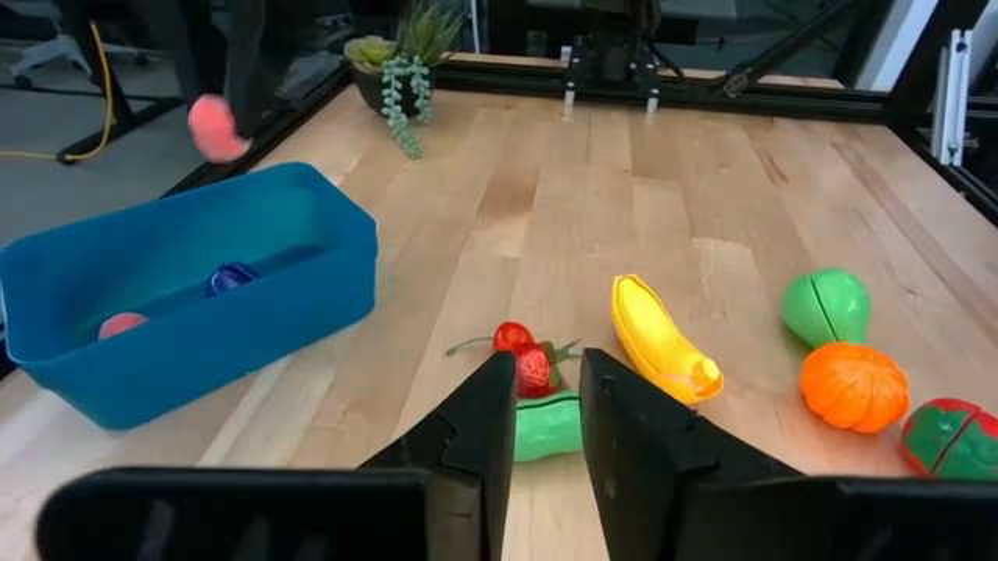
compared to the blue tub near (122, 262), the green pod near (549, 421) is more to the right in this shot.
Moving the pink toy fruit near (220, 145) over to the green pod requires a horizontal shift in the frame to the right.
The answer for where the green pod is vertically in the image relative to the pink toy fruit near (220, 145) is down.
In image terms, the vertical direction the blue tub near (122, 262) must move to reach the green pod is down.
